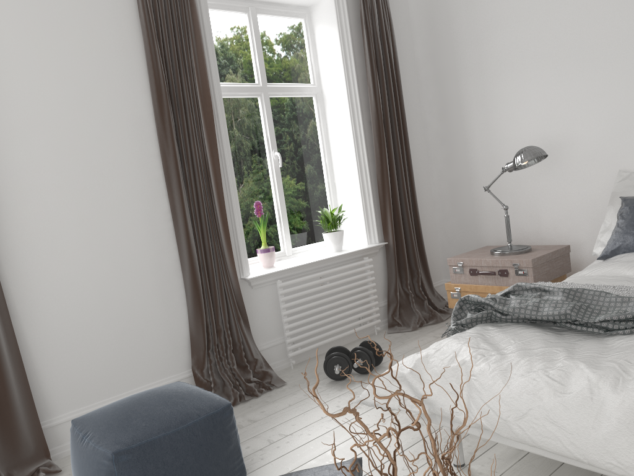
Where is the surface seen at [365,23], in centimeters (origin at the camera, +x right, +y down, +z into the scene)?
(37, -164, 422)

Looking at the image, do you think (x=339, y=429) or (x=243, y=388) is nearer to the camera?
(x=339, y=429)

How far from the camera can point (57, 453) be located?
111 inches

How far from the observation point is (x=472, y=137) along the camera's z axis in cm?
441

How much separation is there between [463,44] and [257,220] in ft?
7.01

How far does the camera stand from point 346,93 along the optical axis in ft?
13.9

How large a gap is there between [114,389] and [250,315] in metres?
0.95

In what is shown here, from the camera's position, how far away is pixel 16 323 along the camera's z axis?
2.73m

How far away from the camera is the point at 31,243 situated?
2.78 metres

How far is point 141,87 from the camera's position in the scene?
10.4 feet

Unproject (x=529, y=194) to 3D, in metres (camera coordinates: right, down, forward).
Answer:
(1.59, -0.33, 4.12)

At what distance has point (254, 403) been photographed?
10.5ft

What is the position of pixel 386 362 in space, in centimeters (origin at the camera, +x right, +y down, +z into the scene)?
(45, 81, 356)

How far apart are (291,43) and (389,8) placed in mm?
836

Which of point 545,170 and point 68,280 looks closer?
point 68,280

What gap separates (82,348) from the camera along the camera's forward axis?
293cm

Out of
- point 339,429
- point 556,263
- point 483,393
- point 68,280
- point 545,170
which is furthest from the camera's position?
point 545,170

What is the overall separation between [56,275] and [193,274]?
0.74 meters

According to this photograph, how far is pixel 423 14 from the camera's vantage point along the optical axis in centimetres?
457

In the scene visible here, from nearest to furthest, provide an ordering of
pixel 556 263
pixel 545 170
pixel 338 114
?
pixel 556 263, pixel 545 170, pixel 338 114

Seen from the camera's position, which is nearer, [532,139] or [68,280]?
[68,280]

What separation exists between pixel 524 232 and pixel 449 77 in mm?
1388

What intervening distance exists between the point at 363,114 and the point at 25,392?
9.70 feet
